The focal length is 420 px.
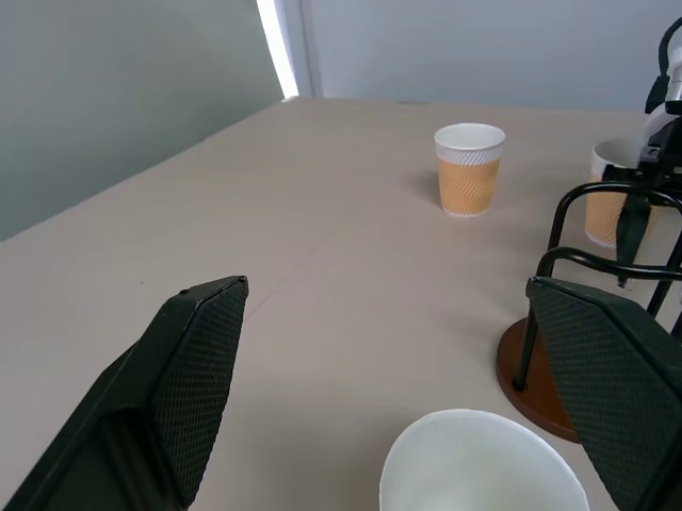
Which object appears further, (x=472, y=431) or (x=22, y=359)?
(x=22, y=359)

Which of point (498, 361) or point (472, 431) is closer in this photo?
point (472, 431)

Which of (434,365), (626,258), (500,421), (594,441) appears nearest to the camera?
(594,441)

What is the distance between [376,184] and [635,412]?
19.37 inches

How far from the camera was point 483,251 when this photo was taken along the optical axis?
40.1cm

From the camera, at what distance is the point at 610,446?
7.2cm

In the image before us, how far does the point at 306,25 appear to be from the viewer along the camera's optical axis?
3.220ft

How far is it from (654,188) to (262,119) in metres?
0.75

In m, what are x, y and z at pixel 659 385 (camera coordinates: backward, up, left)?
(-0.061, -0.019, -0.047)

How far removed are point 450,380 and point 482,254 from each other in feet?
0.48

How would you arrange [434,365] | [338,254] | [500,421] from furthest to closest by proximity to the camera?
[338,254] → [434,365] → [500,421]

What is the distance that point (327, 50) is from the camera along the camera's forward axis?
3.242ft

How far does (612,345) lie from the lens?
0.07 meters

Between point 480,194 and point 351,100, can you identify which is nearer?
point 480,194

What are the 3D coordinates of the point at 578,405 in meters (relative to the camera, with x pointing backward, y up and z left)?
(-0.082, -0.029, -0.047)

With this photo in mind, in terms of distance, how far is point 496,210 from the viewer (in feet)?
1.49

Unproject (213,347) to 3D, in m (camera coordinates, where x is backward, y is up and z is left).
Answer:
(-0.080, -0.017, 0.025)

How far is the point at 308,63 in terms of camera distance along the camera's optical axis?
1032mm

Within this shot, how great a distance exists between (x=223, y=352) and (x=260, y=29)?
3.202 ft

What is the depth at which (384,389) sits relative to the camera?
0.30 meters

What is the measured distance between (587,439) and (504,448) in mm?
108

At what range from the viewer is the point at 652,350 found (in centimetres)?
6.4

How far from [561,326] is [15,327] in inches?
19.31
